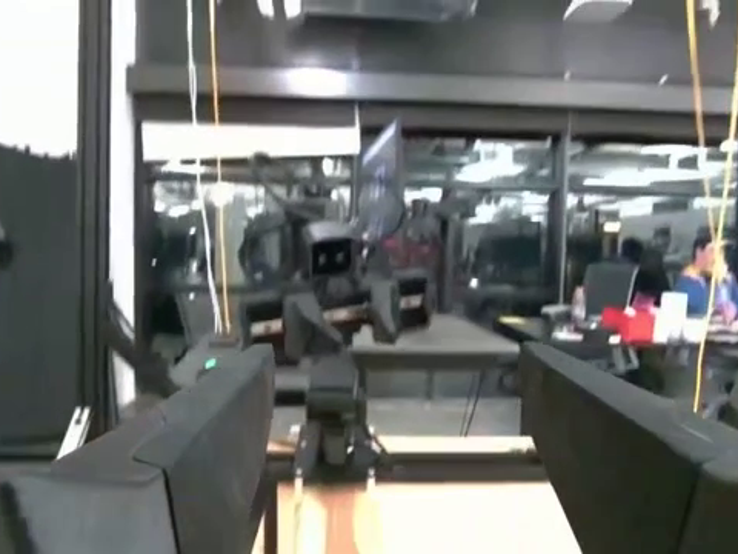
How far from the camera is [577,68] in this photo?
11.943ft

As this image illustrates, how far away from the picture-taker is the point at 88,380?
0.723m

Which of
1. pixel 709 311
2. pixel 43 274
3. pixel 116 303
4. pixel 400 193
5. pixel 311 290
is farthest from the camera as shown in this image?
pixel 43 274

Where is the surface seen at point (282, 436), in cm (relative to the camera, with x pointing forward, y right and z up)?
(91.7, -16.1, -29.5)

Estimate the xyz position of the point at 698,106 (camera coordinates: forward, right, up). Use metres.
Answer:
(3.745, 2.445, 1.262)

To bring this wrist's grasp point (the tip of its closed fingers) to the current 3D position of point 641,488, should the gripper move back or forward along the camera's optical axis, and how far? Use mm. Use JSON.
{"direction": "back", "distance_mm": 41}

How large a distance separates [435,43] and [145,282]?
269.2 cm

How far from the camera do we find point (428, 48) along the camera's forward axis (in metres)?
3.529

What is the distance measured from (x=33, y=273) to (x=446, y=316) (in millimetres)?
2713

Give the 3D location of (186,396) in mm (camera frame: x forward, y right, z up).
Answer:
(78, -29, -19)

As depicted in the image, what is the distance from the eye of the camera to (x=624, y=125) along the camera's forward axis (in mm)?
3772

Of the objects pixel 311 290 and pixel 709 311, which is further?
pixel 709 311

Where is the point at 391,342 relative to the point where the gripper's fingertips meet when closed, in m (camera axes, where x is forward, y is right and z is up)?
(0.359, 0.013, -0.042)

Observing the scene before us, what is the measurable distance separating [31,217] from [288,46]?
2.016m

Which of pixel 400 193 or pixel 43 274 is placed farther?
pixel 43 274

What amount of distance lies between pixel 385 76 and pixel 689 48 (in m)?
2.260

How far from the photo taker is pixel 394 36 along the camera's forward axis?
3.503 metres

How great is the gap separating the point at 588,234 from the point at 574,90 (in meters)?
1.082

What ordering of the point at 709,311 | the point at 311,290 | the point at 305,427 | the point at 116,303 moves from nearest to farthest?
the point at 311,290
the point at 116,303
the point at 305,427
the point at 709,311

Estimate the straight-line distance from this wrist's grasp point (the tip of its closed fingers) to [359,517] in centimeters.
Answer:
62.8

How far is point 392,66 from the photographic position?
3522 mm

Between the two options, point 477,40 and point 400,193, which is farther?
point 477,40

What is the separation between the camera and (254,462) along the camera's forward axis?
0.091 m

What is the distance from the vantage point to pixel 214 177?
3527mm

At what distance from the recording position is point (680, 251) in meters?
3.945

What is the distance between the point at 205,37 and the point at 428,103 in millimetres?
1630

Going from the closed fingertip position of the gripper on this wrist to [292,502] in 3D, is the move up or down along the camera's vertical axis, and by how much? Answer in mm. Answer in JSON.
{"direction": "down", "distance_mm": 297}
